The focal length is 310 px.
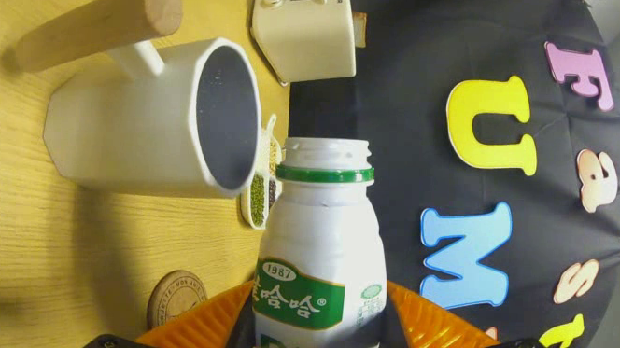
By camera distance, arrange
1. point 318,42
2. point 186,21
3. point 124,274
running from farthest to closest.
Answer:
point 318,42 → point 186,21 → point 124,274

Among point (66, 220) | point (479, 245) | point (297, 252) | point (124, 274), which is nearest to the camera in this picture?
point (297, 252)

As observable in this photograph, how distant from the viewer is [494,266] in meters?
0.659

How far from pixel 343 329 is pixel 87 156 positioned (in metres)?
0.151

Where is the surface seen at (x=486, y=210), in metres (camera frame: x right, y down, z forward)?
(0.447, 0.109, 0.679)

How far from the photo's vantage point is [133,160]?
0.400ft

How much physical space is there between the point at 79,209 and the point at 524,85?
0.985 meters

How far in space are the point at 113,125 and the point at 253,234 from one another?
386 mm

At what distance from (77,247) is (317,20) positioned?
1.393 feet

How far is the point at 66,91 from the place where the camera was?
12.1cm

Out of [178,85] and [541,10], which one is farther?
[541,10]

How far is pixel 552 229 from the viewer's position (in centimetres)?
64.0

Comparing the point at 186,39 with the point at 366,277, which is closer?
the point at 366,277

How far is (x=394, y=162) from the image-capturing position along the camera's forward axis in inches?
28.55

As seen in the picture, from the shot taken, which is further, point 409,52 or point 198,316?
point 409,52

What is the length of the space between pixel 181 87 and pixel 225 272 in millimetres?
326

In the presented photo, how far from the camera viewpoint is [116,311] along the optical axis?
0.176 m

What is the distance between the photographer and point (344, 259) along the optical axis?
0.103 metres

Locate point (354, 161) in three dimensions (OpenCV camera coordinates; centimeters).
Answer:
(1.6, -0.5, 10.9)

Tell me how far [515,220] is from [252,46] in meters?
0.766

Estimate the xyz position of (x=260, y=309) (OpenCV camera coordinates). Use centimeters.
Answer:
(-2.0, 6.3, 11.2)

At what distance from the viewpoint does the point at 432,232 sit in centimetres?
69.5

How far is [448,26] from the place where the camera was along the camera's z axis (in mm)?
735
